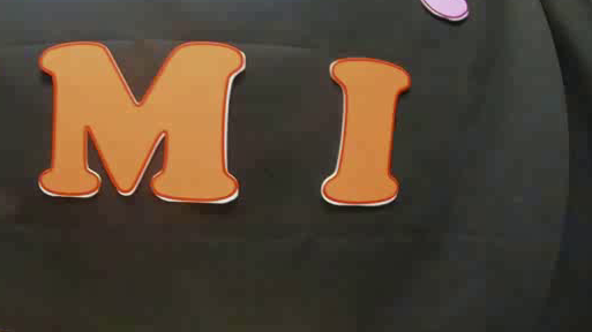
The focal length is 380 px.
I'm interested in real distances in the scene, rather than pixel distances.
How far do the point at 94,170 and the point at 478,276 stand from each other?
0.912 m

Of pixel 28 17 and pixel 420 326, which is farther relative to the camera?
pixel 420 326

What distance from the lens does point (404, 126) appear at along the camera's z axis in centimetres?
72.8

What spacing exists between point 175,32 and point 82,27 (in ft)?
0.572

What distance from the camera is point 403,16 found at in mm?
708

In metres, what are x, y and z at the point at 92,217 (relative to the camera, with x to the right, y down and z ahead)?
(-0.359, 0.104, 0.581)

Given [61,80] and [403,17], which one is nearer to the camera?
[61,80]

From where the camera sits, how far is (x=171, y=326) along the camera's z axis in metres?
0.648

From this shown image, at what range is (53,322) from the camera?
0.574 metres

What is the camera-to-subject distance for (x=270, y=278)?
69.4 centimetres

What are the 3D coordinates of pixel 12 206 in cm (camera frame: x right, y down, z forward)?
(-52.2, 8.3, 53.4)

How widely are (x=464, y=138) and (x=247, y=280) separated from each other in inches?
22.90

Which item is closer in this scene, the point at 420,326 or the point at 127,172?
the point at 127,172

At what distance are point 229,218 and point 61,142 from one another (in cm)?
34.1

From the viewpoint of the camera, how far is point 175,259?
635 mm

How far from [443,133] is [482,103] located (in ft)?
0.501

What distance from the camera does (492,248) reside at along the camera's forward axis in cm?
82.3

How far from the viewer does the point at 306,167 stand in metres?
0.680

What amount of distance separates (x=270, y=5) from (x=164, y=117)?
0.309 meters

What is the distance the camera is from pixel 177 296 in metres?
0.644

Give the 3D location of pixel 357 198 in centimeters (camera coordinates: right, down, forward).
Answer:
(12.2, 7.0, 71.5)
